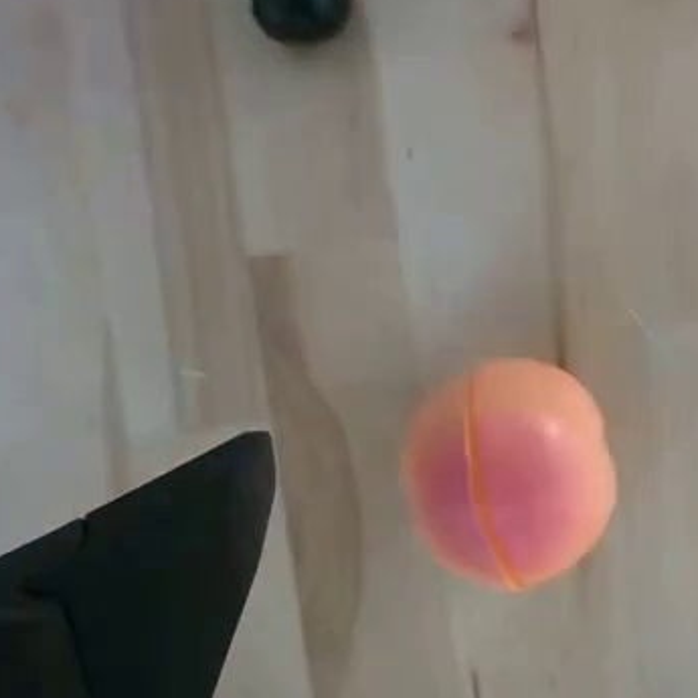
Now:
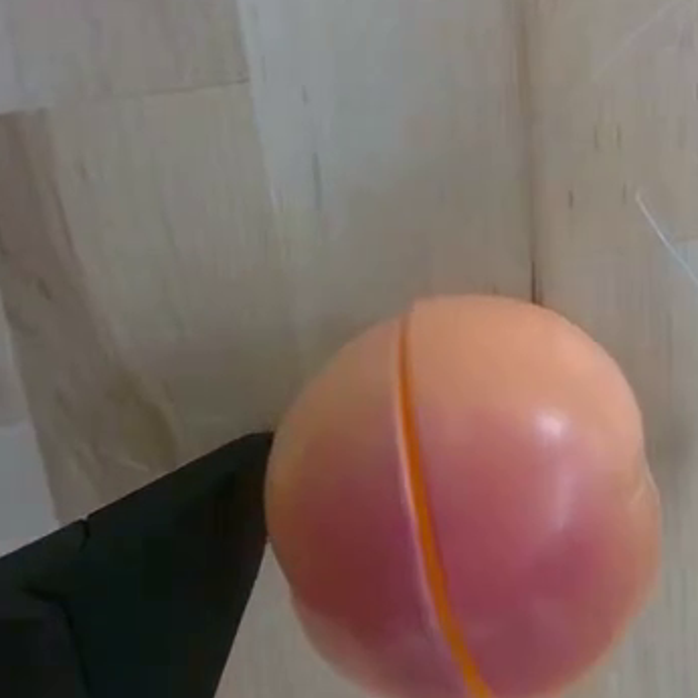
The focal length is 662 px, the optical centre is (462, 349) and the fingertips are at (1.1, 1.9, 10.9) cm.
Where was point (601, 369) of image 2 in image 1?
[584, 406]
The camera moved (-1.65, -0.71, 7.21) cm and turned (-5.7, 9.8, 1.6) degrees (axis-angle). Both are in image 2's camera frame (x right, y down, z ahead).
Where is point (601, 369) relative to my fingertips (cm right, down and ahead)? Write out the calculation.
Match in image 1: (584, 406)
Lens distortion: small
Corrected for the turn = (584, 406) rotated by (5.7, -9.8, -1.6) degrees = (470, 338)
Disparity in x = 470 - 601 = -131 px
Pixels from centre = 470 - 462 = 8 px
Depth = (focal length × move right - pixels from centre × move ahead) / disparity = (662 × (-1.65) - 8 × 7.21) / (-131) = (-1092.3 - 57.68) / (-131) = -1149.98 / (-131) = 8.8 cm
Right of the camera = (x - centre x) × depth / focal length = (601 - 462) × 8.8 / 662 = 1.8 cm
Down from the camera = (y - centre y) × depth / focal length = (369 - 349) × 8.8 / 662 = 0.3 cm
From the fingertips = (right, down, depth) - fingertips = (1.8, 0.3, 8.8) - (1.1, 1.9, 10.9) = (0.7, -1.6, -2.1) cm
Between the fingers? no
